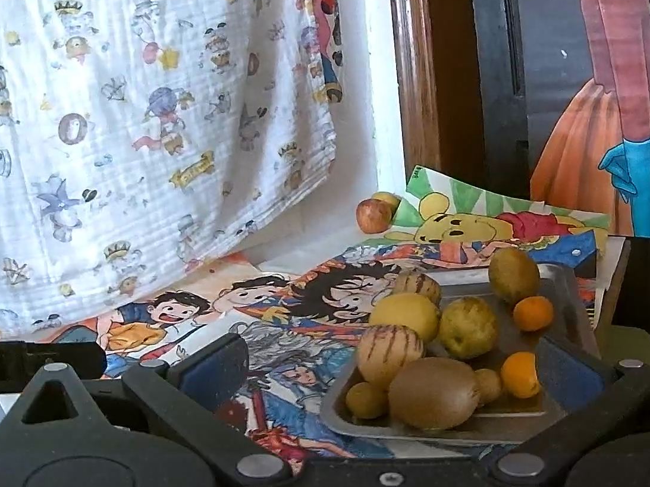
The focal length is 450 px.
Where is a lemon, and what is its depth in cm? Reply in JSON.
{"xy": [405, 314], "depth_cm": 36.2}
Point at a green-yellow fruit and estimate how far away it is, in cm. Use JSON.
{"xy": [468, 326], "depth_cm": 33.8}
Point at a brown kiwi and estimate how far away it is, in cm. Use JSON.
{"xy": [433, 392], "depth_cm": 26.2}
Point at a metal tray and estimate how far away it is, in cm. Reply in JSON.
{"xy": [446, 433], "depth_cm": 25.3}
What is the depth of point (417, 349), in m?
0.32
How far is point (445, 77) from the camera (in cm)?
80.8
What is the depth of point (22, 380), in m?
0.12
